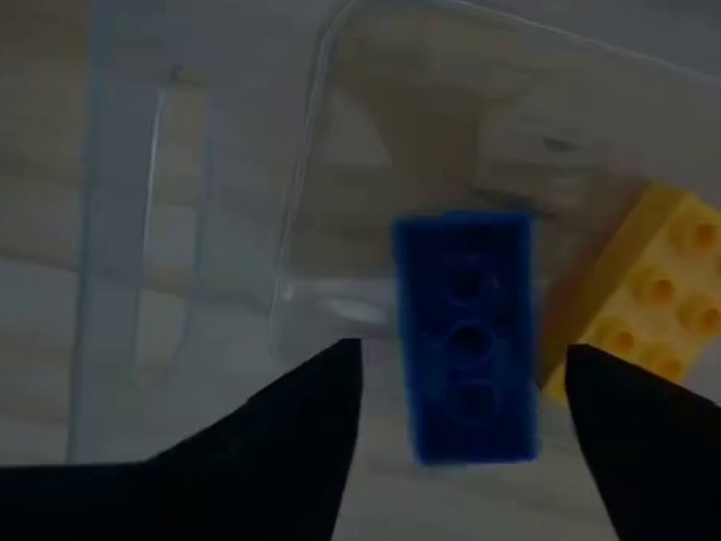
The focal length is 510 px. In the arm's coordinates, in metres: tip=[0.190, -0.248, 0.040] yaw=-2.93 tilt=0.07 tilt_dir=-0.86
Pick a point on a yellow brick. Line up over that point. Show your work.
Yellow brick: pixel (644, 306)
Spot straight below the gripper: (466, 321)
Gap right in the picture ≈ 0.046 m
Gap up in the picture ≈ 0.003 m
Picture right, in the arm's axes = (cos(yaw), sin(yaw)) = (cos(-2.93), sin(-2.93)) = (-0.978, -0.210)
Picture up, in the arm's axes = (-sin(yaw), cos(yaw)) = (0.210, -0.978)
Move = gap right × picture right + gap up × picture up = 0.046 × (-0.978, -0.210) + 0.003 × (0.210, -0.978) = (-0.044, -0.013) m
Target = tip + move = (0.190, -0.248) + (-0.044, -0.013) = (0.146, -0.261) m
Length of the move = √((-0.044)² + (-0.013)²) = 0.046 m
Lined up before the move (within 0.02 m)? 0.046 ≥ 0.02, so no
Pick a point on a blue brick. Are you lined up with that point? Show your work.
Blue brick: pixel (464, 251)
Spot straight below the gripper: (466, 321)
Gap right in the picture ≈ -0.001 m
Gap up in the picture ≈ 0.018 m
Picture right, in the arm's axes = (cos(yaw), sin(yaw)) = (cos(-2.93), sin(-2.93)) = (-0.978, -0.210)
Picture up, in the arm's axes = (-sin(yaw), cos(yaw)) = (0.210, -0.978)
Move = gap right × picture right + gap up × picture up = -0.001 × (-0.978, -0.210) + 0.018 × (0.210, -0.978) = (0.005, -0.017) m
Target = tip + move = (0.190, -0.248) + (0.005, -0.017) = (0.195, -0.265) m
Length of the move = √(0.005² + (-0.017)²) = 0.018 m
Lined up (within 0.02 m)? 0.018 < 0.02, so yes
